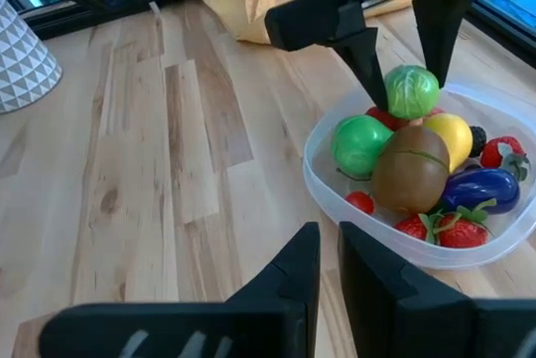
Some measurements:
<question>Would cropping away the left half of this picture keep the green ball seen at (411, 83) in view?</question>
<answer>yes</answer>
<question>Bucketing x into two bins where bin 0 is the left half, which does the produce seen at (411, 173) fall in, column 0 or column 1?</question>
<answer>column 1</answer>
